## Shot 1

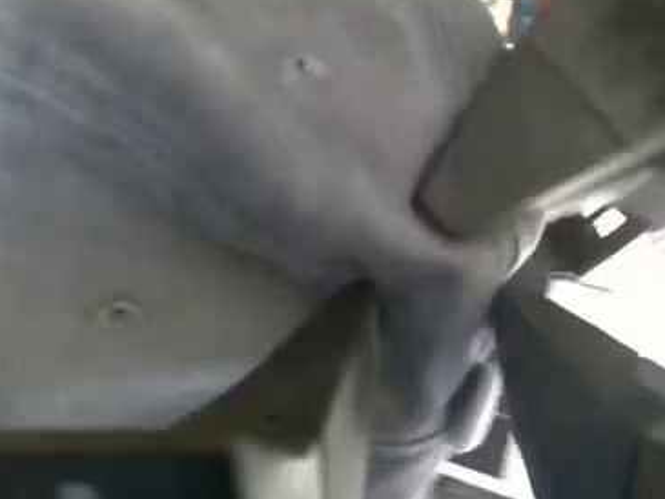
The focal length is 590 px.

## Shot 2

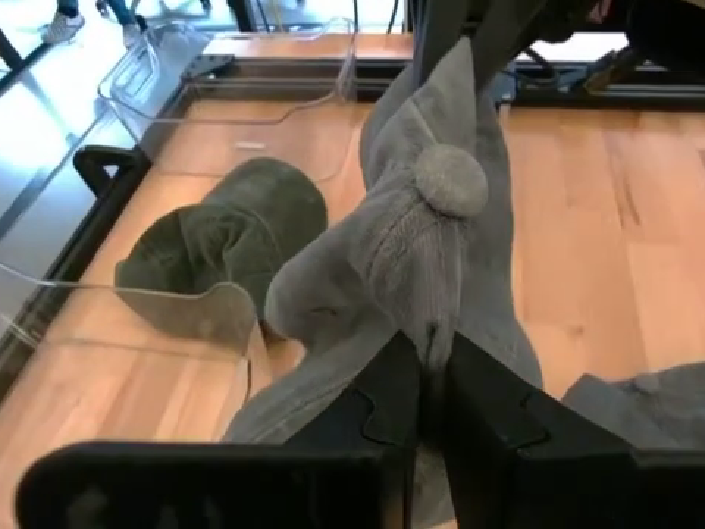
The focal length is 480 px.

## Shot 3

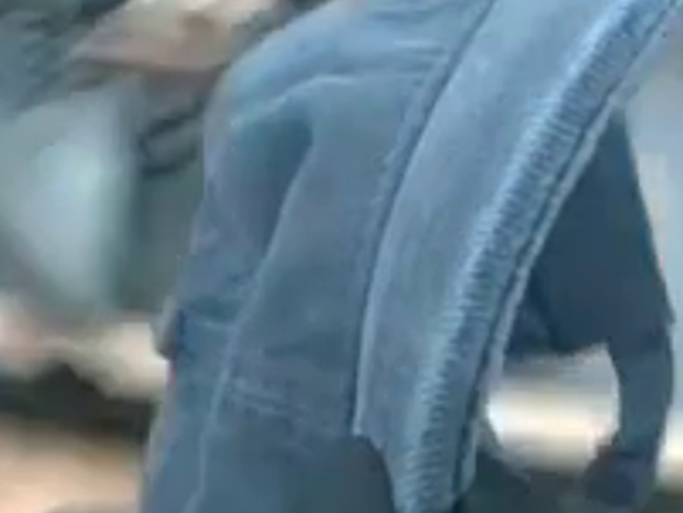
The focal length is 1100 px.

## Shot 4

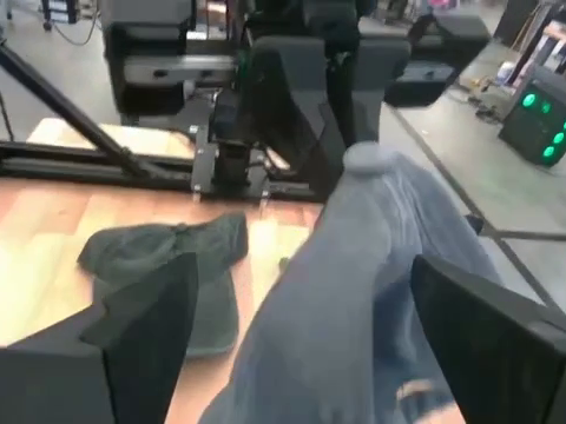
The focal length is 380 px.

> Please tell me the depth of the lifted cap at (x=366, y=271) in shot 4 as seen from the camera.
10.6 centimetres
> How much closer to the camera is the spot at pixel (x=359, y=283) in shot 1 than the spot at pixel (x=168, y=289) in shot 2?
33.0 centimetres
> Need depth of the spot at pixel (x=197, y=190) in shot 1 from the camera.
11.0 centimetres
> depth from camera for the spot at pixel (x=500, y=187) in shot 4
267.3 centimetres
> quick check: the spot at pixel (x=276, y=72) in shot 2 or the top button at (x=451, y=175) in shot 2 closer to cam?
the top button at (x=451, y=175) in shot 2
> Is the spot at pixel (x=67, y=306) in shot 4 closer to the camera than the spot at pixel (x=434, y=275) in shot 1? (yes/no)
no
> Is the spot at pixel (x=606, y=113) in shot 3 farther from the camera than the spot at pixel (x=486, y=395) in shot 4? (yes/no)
yes
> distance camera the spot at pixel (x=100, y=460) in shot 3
78.1 centimetres
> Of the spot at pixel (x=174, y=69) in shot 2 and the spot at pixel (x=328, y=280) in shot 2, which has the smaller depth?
the spot at pixel (x=328, y=280) in shot 2
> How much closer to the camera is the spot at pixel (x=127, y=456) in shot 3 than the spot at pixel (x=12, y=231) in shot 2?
98.8 centimetres
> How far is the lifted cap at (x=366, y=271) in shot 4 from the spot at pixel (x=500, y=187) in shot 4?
297.0 centimetres
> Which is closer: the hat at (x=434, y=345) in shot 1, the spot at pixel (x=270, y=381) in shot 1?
the spot at pixel (x=270, y=381) in shot 1
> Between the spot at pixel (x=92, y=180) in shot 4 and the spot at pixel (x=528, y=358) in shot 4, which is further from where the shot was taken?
the spot at pixel (x=92, y=180) in shot 4
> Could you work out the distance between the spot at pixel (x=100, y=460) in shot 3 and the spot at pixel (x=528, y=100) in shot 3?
72.4 centimetres
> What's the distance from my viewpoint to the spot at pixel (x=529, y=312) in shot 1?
8.8 centimetres
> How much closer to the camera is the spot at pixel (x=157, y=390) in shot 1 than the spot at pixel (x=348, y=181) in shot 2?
42.6 centimetres
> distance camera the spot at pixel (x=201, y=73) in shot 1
10.6 centimetres
